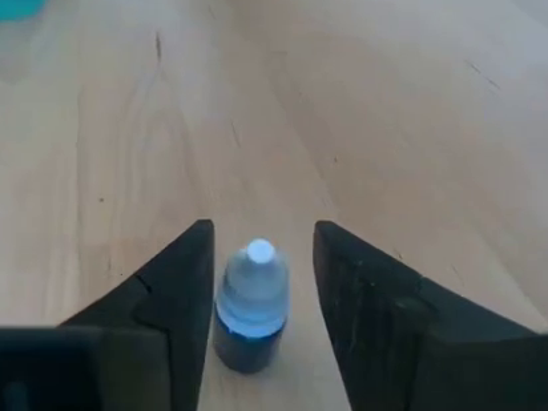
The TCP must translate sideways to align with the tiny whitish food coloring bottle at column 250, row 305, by 0.5 cm to the left.
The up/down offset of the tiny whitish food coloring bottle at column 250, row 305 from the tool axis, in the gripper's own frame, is 0.7 cm down.
